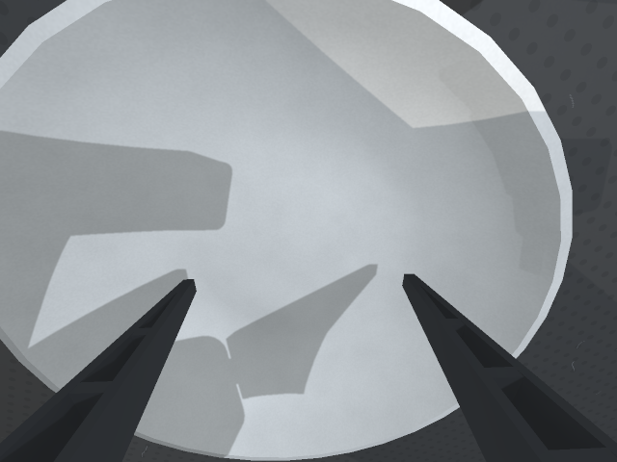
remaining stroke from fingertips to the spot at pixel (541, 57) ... 2 centimetres
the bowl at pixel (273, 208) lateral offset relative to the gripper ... left by 1 centimetre
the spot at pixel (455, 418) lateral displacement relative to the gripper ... right by 11 centimetres
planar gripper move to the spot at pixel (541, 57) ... right by 8 centimetres, up by 8 centimetres
